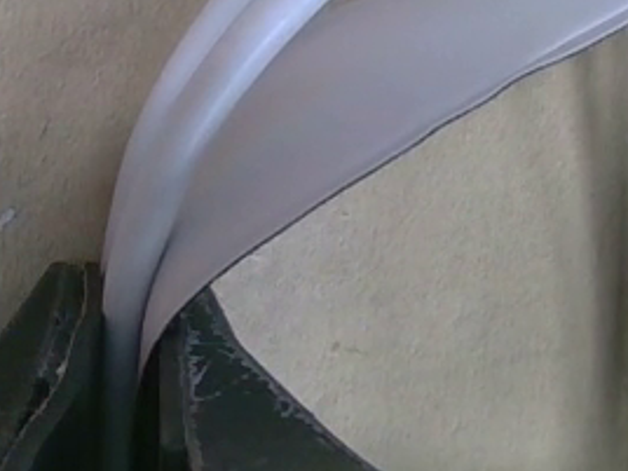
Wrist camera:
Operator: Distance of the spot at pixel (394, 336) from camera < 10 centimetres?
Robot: No.
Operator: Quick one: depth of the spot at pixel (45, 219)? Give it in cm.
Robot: About 15 centimetres.
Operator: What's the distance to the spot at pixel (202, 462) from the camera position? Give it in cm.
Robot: About 8 centimetres.
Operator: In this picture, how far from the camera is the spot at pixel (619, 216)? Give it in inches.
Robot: About 8 inches.
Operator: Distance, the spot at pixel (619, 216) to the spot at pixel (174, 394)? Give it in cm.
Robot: About 13 centimetres.
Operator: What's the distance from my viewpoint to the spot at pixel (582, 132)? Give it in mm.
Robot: About 195 millimetres.
